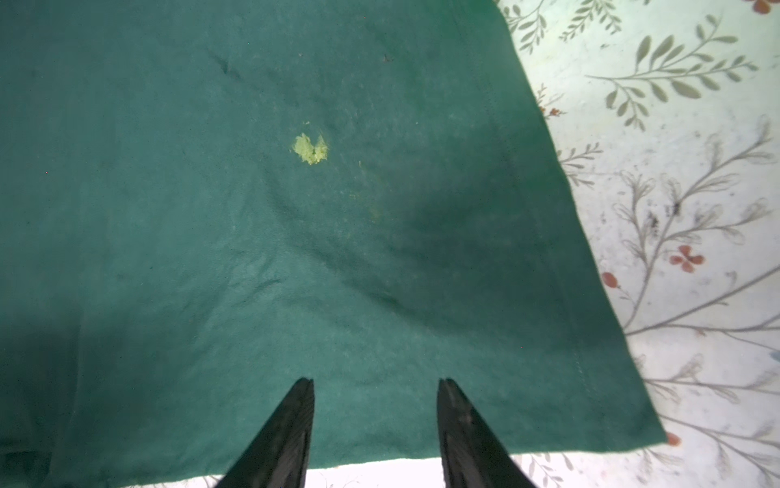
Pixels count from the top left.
Give the straight-line distance between the dark green tee and the tool tip.
a. 25.2 cm
b. 17.5 cm
=> b
